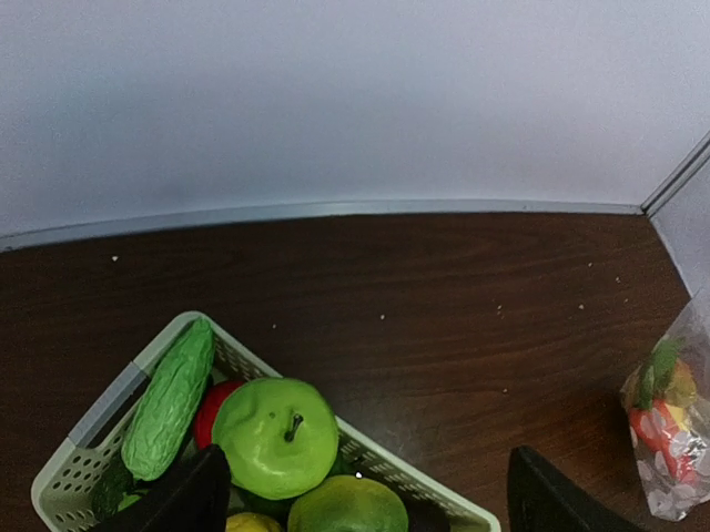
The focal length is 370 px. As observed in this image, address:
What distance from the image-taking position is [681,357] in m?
0.249

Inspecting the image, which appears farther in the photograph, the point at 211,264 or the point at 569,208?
the point at 569,208

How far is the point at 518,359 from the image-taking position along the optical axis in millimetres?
386

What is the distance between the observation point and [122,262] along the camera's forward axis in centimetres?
35.7

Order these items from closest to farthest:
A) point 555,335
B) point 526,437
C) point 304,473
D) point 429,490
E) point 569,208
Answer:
point 304,473, point 429,490, point 526,437, point 555,335, point 569,208

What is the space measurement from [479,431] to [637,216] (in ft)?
1.827

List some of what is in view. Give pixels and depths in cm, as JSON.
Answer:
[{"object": "green apple", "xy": [275, 436], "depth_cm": 18.5}, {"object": "pale green basket", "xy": [422, 479], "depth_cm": 23.1}, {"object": "green cucumber", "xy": [169, 397], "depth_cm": 22.6}]

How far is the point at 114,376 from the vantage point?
0.969 ft

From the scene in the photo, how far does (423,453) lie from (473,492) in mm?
65

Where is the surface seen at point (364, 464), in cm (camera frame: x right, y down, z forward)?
(0.0, 14.7, 26.7)

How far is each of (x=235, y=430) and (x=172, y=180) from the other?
12.08 inches

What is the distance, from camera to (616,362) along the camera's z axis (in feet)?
1.339

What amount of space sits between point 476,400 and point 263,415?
0.800 ft

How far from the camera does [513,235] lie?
482 mm

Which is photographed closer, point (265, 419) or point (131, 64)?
point (265, 419)

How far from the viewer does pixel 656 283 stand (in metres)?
0.505

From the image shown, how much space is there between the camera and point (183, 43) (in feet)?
0.820

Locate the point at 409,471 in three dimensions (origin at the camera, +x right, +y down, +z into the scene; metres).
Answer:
(0.031, 0.134, 0.232)
